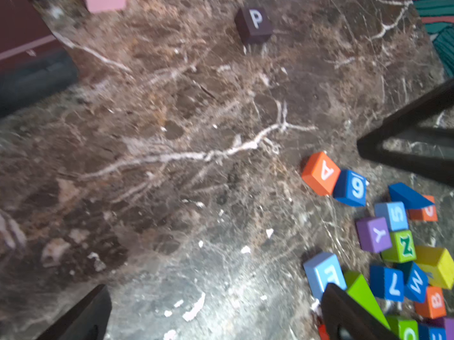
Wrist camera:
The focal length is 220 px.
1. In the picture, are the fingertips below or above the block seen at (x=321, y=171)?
below
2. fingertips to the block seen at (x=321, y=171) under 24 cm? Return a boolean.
true
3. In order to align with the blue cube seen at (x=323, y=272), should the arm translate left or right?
right
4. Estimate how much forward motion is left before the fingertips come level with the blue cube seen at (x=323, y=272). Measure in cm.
7.1 cm
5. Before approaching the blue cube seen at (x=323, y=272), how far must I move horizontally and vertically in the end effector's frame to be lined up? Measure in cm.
right by 9.7 cm / down by 7.2 cm
